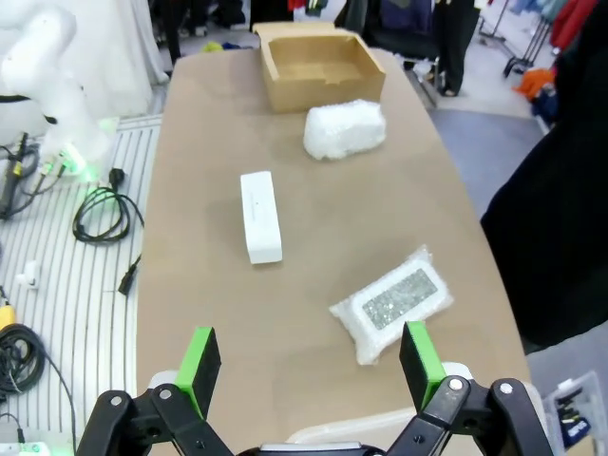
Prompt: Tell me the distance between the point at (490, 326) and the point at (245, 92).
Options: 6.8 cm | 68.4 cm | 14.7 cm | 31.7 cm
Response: 68.4 cm

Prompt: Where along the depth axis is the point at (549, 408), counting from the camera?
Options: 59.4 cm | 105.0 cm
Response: 105.0 cm

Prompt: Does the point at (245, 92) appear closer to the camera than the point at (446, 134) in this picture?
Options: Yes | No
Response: Yes

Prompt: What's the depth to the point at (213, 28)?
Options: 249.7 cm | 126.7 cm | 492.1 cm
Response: 249.7 cm

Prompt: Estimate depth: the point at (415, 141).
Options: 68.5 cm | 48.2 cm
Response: 68.5 cm

